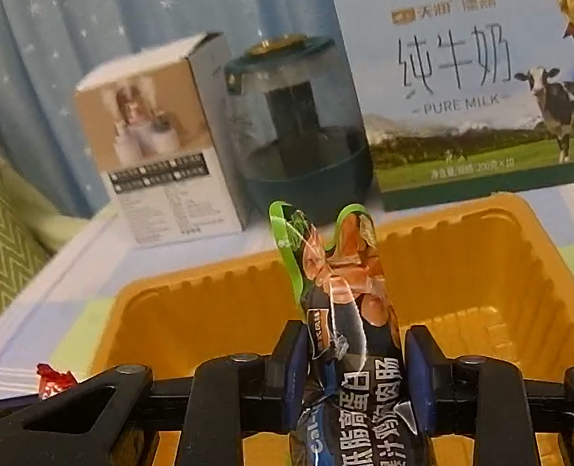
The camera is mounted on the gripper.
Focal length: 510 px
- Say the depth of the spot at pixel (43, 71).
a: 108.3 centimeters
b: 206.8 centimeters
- a: 108.3 centimeters
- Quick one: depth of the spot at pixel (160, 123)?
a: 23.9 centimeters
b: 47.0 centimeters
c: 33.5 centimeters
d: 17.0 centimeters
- b: 47.0 centimeters
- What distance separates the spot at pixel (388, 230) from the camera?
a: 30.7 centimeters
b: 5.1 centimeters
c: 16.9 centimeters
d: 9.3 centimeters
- a: 30.7 centimeters
